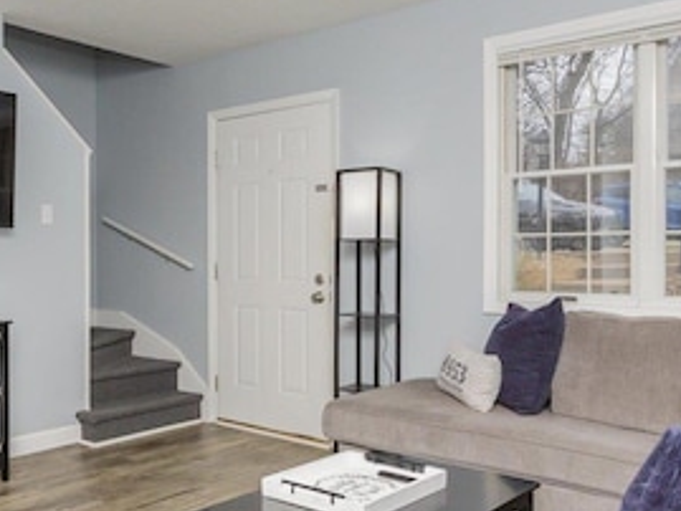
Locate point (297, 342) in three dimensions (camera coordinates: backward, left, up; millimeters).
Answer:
(-4722, 287, -529)

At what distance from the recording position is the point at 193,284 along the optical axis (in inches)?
203

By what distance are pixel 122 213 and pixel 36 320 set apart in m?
1.57

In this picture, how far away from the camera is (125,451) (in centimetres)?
421

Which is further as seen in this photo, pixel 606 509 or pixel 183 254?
pixel 183 254

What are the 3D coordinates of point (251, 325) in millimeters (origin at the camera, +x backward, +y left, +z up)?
(-4930, 589, -445)

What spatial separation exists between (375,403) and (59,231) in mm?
2125

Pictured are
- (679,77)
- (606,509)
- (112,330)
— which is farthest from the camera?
(112,330)

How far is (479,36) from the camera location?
404 centimetres

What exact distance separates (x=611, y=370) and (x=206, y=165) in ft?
9.13

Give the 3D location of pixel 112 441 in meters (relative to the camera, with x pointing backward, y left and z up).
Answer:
(-4.40, 1.35, -1.10)

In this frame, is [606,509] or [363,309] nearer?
[606,509]

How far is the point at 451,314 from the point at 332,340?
758mm

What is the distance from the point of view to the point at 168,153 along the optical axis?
5.29 m

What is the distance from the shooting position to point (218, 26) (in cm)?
439

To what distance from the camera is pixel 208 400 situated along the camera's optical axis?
16.6 feet

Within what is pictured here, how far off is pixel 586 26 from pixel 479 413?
182 cm

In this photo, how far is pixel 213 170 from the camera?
5.05 meters

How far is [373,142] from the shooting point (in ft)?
14.4

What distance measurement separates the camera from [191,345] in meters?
5.17

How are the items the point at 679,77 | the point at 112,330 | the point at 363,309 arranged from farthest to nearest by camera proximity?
the point at 112,330
the point at 363,309
the point at 679,77

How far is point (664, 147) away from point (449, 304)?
3.95ft
